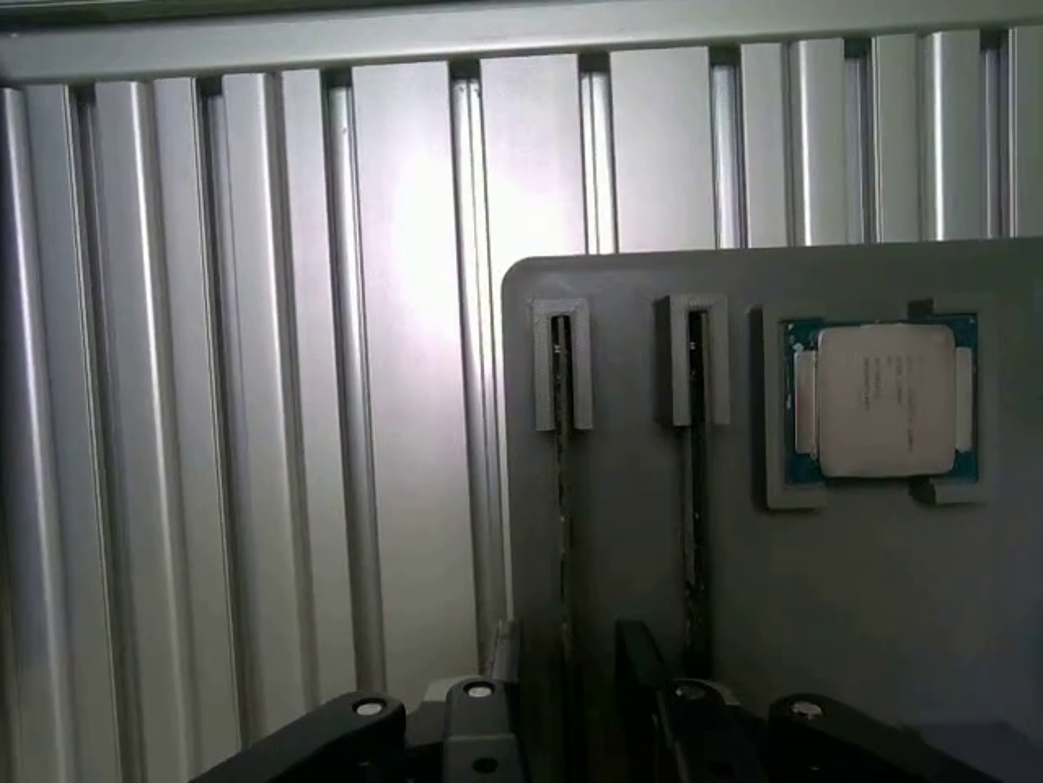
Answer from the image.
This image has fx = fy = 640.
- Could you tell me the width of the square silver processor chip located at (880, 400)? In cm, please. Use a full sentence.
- A gripper closing on the square silver processor chip located at (880, 400) needs an opening of about 3.9 cm.
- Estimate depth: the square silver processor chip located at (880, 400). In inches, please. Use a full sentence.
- The camera is separated from the square silver processor chip located at (880, 400) by 6.9 in.
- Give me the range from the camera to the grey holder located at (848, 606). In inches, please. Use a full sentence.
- In this image, the depth of the grey holder located at (848, 606) is roughly 7.5 in.
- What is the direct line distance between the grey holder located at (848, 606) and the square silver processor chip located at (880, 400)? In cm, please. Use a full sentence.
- From the grey holder located at (848, 606) to the square silver processor chip located at (880, 400) it is 6.4 cm.
